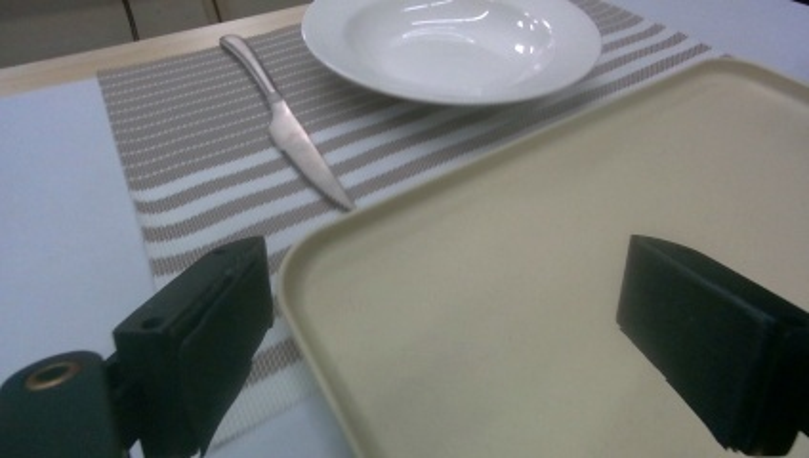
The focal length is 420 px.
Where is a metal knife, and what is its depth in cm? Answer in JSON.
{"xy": [290, 138], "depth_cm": 25.6}
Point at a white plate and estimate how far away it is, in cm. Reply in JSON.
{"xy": [439, 52], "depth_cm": 32.4}
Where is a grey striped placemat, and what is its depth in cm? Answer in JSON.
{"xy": [218, 189], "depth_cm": 22.9}
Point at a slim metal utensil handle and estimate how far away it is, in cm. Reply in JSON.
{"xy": [231, 42], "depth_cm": 33.0}
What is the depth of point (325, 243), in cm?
19.7
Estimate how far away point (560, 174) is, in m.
0.239
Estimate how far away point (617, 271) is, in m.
0.199
